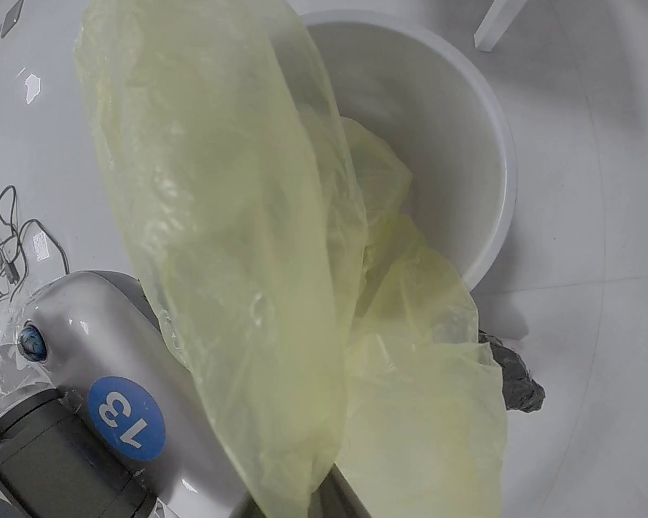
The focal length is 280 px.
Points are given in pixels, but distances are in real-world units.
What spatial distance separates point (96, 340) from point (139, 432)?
4.04 inches

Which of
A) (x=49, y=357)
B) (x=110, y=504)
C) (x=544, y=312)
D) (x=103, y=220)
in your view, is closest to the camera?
(x=110, y=504)

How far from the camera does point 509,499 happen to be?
0.43 metres

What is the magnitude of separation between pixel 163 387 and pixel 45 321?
160 mm

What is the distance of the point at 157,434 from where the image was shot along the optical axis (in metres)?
0.21

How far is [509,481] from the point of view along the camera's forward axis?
16.61 inches

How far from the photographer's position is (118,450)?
0.21 m

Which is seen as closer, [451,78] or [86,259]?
[451,78]

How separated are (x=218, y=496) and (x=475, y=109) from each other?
41.1 centimetres

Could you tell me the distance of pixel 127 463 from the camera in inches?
8.16

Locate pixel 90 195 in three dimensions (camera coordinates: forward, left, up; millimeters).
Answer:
(469, 479, 154)

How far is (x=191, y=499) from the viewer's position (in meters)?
0.21

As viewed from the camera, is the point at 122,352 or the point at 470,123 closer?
the point at 470,123

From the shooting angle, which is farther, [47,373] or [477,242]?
[47,373]

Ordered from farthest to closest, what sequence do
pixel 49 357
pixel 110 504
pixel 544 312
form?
pixel 544 312 → pixel 49 357 → pixel 110 504

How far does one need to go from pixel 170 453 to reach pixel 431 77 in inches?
15.49

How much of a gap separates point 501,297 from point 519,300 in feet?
0.11

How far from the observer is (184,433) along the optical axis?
0.693ft

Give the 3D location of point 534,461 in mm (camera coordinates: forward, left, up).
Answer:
(411, -457, -392)

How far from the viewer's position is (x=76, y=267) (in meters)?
0.49

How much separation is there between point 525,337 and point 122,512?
1.949ft

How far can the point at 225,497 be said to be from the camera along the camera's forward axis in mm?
217

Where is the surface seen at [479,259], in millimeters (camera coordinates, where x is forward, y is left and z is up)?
(167, -98, 2)
